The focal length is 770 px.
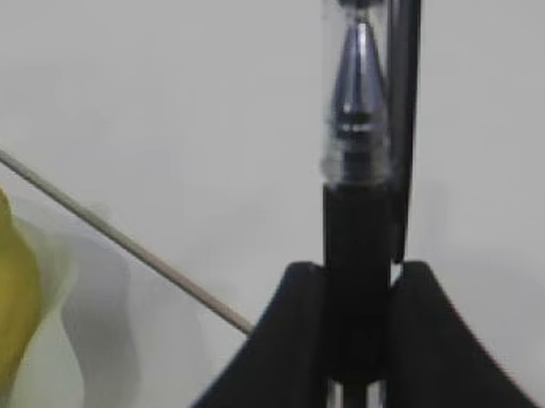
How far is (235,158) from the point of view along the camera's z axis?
0.457 m

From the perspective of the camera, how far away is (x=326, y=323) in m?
0.109

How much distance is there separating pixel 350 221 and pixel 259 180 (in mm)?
334

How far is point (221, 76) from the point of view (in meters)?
0.509

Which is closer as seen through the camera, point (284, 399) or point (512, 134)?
point (284, 399)

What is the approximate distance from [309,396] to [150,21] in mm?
505

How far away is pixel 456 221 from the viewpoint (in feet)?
1.336

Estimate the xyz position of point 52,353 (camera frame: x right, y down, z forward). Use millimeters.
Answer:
(-84, 57, 322)

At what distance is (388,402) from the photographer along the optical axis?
10.9 cm

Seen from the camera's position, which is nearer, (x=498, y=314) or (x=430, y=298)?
(x=430, y=298)

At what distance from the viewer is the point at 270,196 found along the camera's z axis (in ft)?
1.425

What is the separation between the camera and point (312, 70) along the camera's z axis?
506 millimetres

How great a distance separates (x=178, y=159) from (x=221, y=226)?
0.060m

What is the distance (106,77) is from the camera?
1.699ft

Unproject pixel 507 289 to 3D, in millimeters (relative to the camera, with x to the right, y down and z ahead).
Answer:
(115, 42, 376)

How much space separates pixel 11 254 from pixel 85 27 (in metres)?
0.270

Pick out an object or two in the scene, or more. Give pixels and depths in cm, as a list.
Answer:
- pen (366, 90): 10.4 cm
